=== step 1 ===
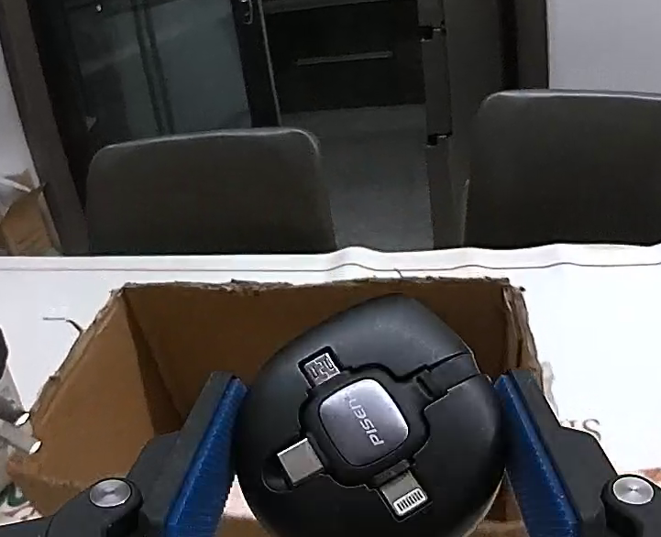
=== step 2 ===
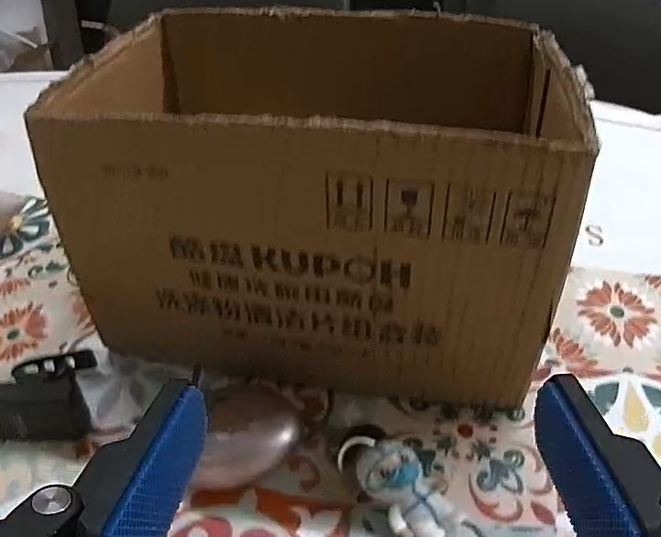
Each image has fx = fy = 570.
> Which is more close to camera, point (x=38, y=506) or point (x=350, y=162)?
Point (x=38, y=506)
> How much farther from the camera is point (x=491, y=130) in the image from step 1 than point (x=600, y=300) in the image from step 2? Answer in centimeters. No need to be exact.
39 centimeters
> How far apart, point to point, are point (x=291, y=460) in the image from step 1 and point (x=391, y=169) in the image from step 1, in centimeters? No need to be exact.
Approximately 253 centimeters
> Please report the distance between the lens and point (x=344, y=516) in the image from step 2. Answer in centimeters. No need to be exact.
Approximately 23 centimeters
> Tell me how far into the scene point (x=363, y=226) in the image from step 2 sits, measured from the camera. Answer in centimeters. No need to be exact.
Approximately 21 centimeters
